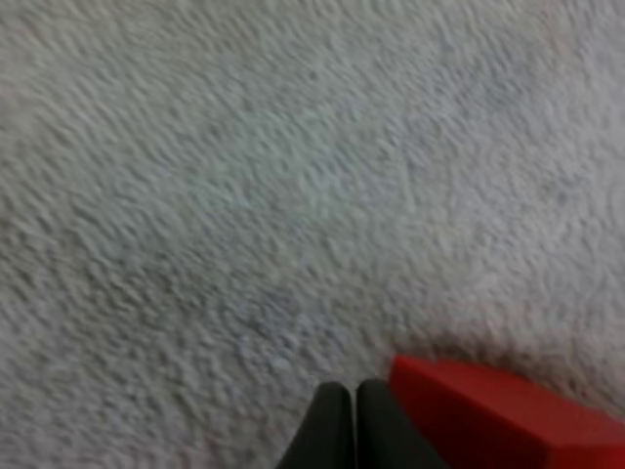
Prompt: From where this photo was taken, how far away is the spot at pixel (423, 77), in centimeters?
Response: It's about 12.9cm away.

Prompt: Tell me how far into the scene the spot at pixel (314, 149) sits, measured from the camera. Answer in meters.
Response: The camera is 0.124m from the spot at pixel (314, 149).

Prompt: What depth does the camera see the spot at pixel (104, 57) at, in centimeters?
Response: The depth is 11.1cm.

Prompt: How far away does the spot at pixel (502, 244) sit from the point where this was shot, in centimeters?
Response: The spot at pixel (502, 244) sits about 13.8cm away.

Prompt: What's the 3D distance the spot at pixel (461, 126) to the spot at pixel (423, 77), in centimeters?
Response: Around 1.4cm, point to point.

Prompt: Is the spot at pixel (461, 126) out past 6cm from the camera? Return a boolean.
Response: True

